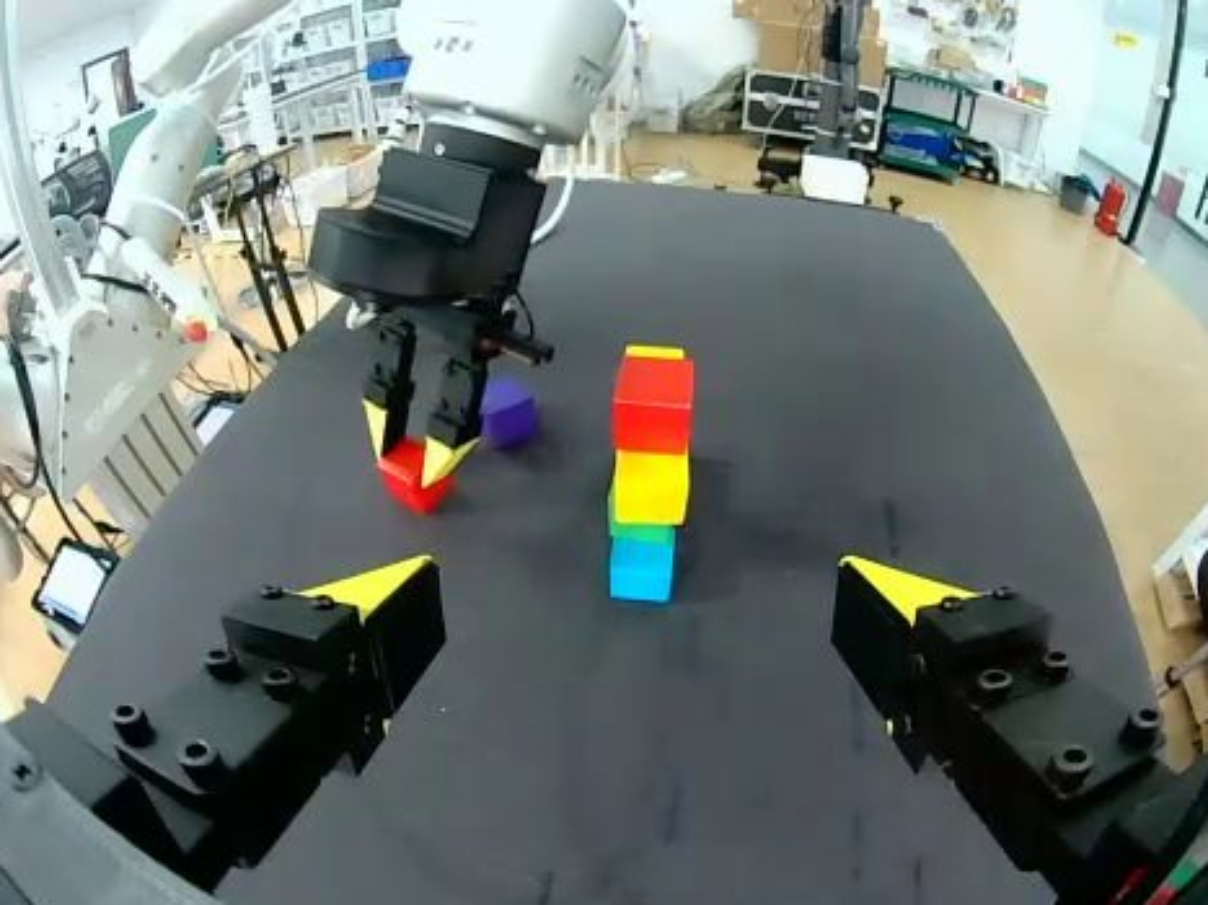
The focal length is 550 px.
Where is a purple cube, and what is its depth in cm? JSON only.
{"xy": [505, 404], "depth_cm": 33.6}
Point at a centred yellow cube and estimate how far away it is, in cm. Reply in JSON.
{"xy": [650, 482], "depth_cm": 22.6}
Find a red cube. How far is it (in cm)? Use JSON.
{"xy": [655, 386], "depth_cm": 22.0}
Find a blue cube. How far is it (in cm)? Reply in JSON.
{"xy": [637, 567], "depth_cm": 25.4}
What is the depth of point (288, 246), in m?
2.182
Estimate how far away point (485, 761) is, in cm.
19.1
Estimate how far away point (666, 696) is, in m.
0.224
